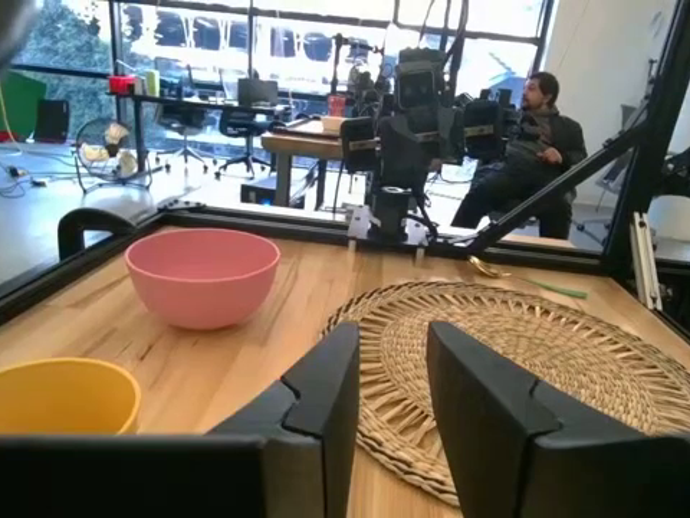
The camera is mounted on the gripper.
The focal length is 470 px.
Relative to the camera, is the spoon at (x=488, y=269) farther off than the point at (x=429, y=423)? yes
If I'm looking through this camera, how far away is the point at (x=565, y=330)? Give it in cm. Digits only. 54
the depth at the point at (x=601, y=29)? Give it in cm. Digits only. 356
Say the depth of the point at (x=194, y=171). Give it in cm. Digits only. 484
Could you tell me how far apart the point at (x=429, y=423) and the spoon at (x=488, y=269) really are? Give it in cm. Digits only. 39
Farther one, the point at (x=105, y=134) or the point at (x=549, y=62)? point at (x=105, y=134)
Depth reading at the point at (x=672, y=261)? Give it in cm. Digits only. 76
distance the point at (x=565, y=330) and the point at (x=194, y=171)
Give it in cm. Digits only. 476
